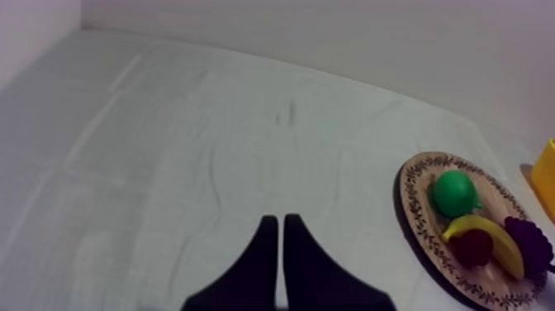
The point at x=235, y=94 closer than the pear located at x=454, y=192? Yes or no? No
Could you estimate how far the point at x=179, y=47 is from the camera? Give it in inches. 23.8 in.
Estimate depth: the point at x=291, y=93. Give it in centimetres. The depth is 56.8 cm.
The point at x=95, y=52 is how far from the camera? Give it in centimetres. About 53.2 cm from the camera.
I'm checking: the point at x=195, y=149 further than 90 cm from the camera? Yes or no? No
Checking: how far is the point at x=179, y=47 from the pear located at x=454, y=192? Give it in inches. It comes to 22.2 in.
